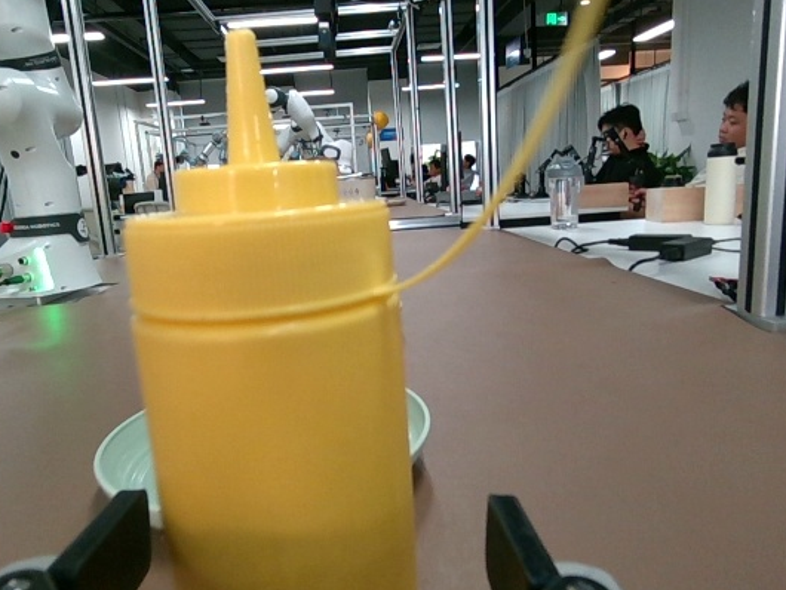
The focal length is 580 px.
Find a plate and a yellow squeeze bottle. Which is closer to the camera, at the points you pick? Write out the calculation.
Plate: at (125, 457), depth ≈ 33.8 cm
Yellow squeeze bottle: at (270, 340), depth ≈ 10.8 cm
Comparison: 10.8 < 33.8
Closer to the camera: yellow squeeze bottle
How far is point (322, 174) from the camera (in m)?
0.12
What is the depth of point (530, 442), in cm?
36.2
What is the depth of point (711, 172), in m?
1.48
